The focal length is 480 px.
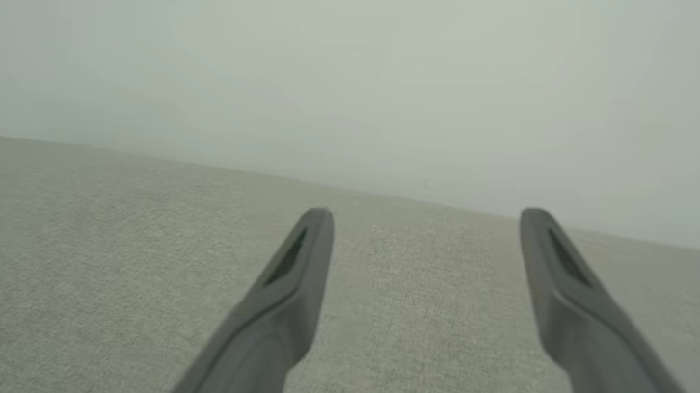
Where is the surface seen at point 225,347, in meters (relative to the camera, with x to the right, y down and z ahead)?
(-0.019, 0.024, 0.077)

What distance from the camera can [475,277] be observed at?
358mm

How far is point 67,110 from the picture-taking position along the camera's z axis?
2.612 ft

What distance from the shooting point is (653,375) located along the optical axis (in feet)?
0.199

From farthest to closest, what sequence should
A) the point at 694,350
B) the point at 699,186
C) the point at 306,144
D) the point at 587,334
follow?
the point at 306,144, the point at 699,186, the point at 694,350, the point at 587,334

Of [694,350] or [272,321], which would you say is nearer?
[272,321]

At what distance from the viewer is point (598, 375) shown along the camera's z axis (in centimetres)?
6.5

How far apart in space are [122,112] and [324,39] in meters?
0.353

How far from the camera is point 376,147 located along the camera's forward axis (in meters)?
0.648

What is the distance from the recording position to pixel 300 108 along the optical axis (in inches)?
25.98

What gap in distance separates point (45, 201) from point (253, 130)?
0.952 feet

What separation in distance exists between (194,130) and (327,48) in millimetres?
251

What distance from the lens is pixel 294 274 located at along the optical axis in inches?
3.54

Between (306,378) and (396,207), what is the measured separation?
0.230m

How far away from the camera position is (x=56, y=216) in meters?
0.439

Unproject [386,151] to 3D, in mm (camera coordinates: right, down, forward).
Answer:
(50, -62, 646)

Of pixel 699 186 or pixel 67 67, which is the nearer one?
pixel 699 186

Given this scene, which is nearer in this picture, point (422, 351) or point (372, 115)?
point (422, 351)

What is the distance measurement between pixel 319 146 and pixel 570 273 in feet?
1.987

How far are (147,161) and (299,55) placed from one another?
8.85 inches

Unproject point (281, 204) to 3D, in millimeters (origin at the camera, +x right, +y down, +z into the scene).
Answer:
(-64, 8, 464)

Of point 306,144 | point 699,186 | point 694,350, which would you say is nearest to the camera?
point 694,350

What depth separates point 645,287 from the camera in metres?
0.350
